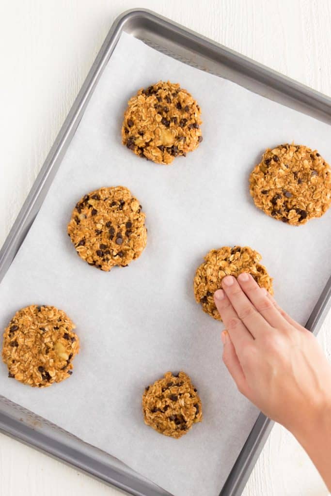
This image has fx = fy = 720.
Input: Guess how far the unbaked cookie located at [108, 227] is from the lens. Tell me briefly.
Output: Somewhere near 76.7 centimetres.
Input: How far does the camera sit from point [89, 336]? Answer in a sentence.
Output: I'd estimate 77.7 centimetres.
Input: Estimate the camera's range to the cookie dough round located at [162, 122]. Tell me briefly.
Output: Roughly 76.9 centimetres.
Input: depth from camera for point [315, 325]
Answer in a sentence.
Output: The camera is 76.8 centimetres from point [315, 325].
Input: How far is the unbaked cookie located at [108, 227] located from the cookie dough round located at [162, 122]? Tell me briefly.
Output: Estimated: 12.6 centimetres.
Input: Work out how far point [179, 143] is from the camera's viewpoint. Answer in a sentence.
Output: I'd say 77.0 centimetres.
Input: What's the distance to point [192, 183] from the camera position? Tell me briefly.
Output: Looks like 78.8 centimetres.
